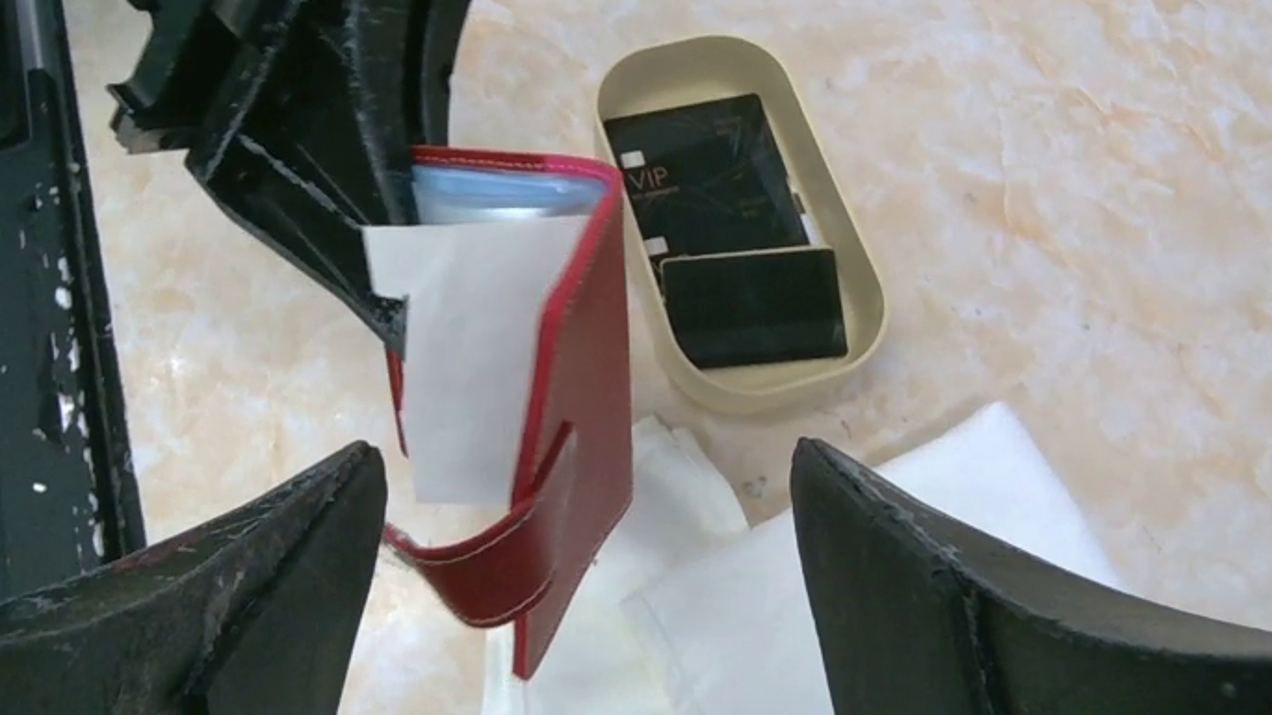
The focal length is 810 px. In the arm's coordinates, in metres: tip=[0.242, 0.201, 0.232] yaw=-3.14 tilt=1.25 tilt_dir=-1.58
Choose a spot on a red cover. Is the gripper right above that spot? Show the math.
Red cover: pixel (502, 576)
Where the gripper would land: (573, 581)
Error right in the image ≈ -0.019 m
Error up in the image ≈ -0.016 m
Image right, in the arm's axes = (cos(yaw), sin(yaw)) = (cos(-3.14), sin(-3.14)) = (-1.000, -0.002)
Image up, in the arm's axes = (-sin(yaw), cos(yaw)) = (0.002, -1.000)
Move = error right × image right + error up × image up = -0.019 × (-1.000, -0.002) + (-0.016) × (0.002, -1.000) = (0.019, 0.016) m
Target = tip + move = (0.242, 0.201) + (0.019, 0.016) = (0.261, 0.217) m
Length of the move = √(0.019² + 0.016²) = 0.025 m
Lined up (within 0.02 m)? 0.025 ≥ 0.02, so no
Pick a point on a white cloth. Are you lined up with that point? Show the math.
White cloth: pixel (721, 617)
Where the gripper would land: (573, 581)
Error right in the image ≈ 0.058 m
Error up in the image ≈ -0.017 m
Image right, in the arm's axes = (cos(yaw), sin(yaw)) = (cos(-3.14), sin(-3.14)) = (-1.000, -0.002)
Image up, in the arm's axes = (-sin(yaw), cos(yaw)) = (0.002, -1.000)
Move = error right × image right + error up × image up = 0.058 × (-1.000, -0.002) + (-0.017) × (0.002, -1.000) = (-0.058, 0.017) m
Target = tip + move = (0.242, 0.201) + (-0.058, 0.017) = (0.184, 0.218) m
Length of the move = √((-0.058)² + 0.017²) = 0.060 m
Lined up (within 0.02 m)? 0.060 ≥ 0.02, so no
